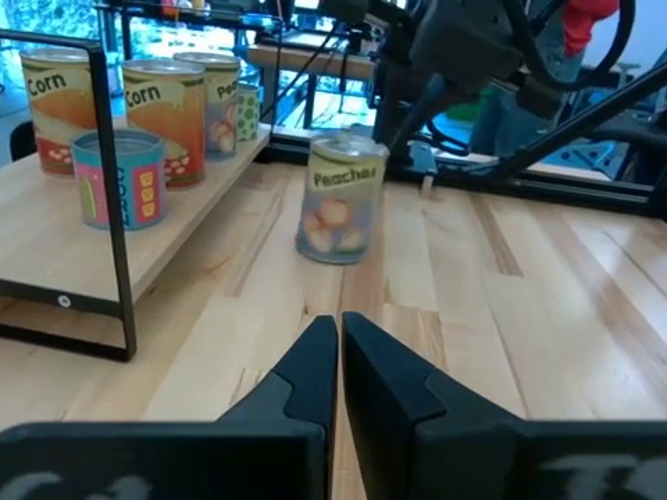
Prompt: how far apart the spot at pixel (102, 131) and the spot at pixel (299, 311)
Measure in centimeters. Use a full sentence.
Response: The spot at pixel (299, 311) lies at a distance from the spot at pixel (102, 131) of about 18.7 centimetres.

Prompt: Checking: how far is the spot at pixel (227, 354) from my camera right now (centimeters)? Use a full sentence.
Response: The distance from the camera to the spot at pixel (227, 354) comes out to 28.3 centimetres.

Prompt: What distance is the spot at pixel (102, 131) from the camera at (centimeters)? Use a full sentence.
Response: Along the camera's viewing axis, the spot at pixel (102, 131) is 19.7 centimetres out.

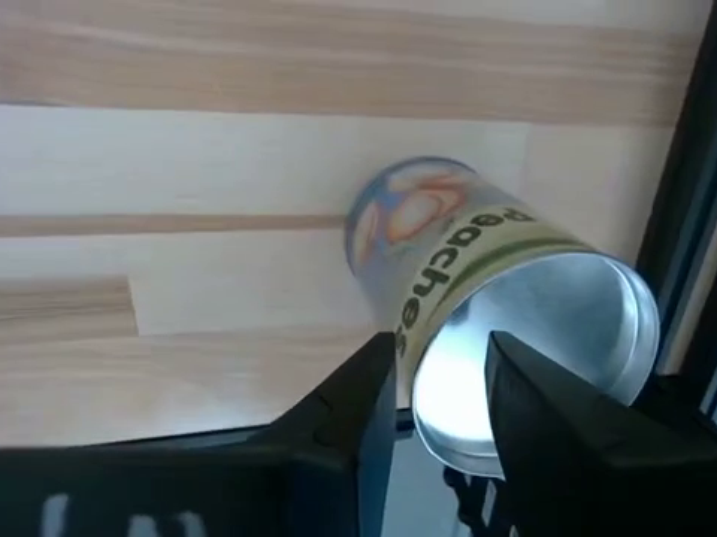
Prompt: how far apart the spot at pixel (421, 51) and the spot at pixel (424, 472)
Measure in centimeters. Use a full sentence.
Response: The spot at pixel (424, 472) lies at a distance from the spot at pixel (421, 51) of about 17.6 centimetres.

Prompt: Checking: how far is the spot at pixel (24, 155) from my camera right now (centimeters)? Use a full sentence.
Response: The distance from the camera to the spot at pixel (24, 155) comes out to 15.3 centimetres.

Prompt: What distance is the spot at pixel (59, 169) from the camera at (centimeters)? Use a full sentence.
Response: Along the camera's viewing axis, the spot at pixel (59, 169) is 15.6 centimetres out.

